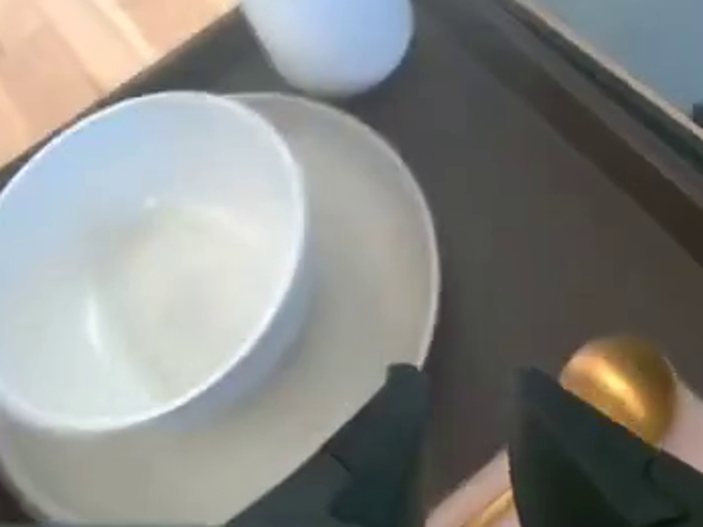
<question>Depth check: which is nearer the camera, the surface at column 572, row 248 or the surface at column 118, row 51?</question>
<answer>The surface at column 572, row 248.</answer>
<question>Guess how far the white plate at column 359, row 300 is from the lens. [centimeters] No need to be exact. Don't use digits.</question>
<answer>Thirty-one centimetres.</answer>
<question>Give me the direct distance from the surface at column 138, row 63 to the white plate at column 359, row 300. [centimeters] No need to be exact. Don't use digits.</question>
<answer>Twenty-three centimetres.</answer>
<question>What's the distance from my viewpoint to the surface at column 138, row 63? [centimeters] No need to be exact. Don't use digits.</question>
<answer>Forty-three centimetres.</answer>
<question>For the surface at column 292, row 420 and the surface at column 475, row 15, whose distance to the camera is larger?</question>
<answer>The surface at column 475, row 15.</answer>
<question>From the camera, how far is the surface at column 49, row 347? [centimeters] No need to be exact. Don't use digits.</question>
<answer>Twenty-nine centimetres.</answer>
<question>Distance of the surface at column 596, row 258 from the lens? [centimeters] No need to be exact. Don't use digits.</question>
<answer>Thirty centimetres.</answer>
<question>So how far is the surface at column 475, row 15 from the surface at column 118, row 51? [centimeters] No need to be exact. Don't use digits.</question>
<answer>Twenty-three centimetres.</answer>
